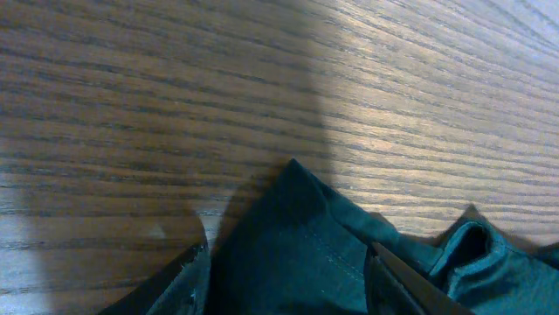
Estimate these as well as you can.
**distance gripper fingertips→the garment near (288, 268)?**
Approximately 2 centimeters.

